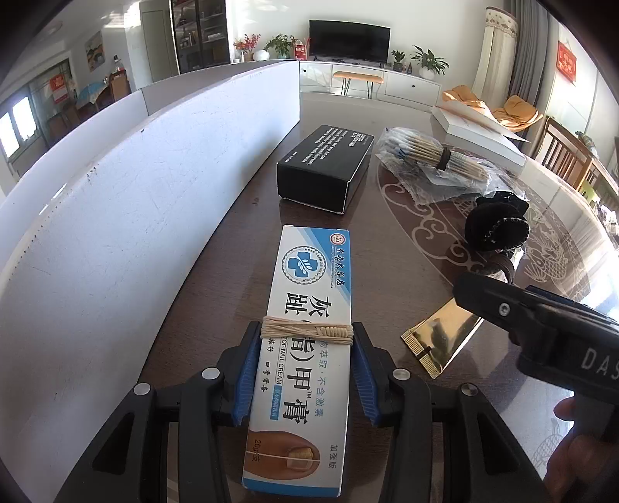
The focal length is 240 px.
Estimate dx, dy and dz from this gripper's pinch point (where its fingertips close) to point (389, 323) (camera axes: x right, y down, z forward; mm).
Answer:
(53, -2, 7)

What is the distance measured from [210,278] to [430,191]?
0.714 ft

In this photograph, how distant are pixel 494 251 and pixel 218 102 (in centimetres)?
25.3

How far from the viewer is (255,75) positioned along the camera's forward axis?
157 mm

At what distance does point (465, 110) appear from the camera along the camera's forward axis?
1.092ft

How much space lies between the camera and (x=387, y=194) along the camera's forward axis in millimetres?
209

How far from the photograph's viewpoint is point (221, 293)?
149mm

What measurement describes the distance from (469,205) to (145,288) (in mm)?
297

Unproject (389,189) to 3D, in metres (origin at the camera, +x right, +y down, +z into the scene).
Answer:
(0.084, -0.078, 0.214)

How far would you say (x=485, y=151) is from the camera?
0.320 meters

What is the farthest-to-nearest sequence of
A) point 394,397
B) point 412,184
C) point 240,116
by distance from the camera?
point 412,184
point 240,116
point 394,397

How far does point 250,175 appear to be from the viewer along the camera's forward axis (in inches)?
8.48

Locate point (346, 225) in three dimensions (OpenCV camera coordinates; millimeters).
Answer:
(34, -34, 183)

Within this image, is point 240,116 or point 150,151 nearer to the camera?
point 150,151

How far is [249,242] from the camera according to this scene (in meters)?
0.174

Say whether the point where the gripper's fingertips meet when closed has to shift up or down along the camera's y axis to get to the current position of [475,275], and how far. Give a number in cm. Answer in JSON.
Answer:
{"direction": "up", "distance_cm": 3.2}

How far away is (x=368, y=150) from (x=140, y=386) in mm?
232

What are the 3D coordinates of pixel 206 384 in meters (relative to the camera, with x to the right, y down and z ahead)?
(-0.033, 0.039, 0.070)

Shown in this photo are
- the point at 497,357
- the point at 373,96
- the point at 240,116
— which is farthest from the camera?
the point at 373,96

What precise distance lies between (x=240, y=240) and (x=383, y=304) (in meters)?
0.111

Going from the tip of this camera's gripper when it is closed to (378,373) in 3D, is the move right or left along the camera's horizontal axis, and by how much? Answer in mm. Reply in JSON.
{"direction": "right", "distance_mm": 28}

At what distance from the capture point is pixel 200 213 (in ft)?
0.503

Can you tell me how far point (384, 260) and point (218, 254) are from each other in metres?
0.121

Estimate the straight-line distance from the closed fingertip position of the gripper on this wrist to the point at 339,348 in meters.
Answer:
0.032

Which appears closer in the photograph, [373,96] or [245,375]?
[245,375]

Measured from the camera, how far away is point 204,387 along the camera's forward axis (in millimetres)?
68

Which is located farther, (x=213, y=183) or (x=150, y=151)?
(x=213, y=183)
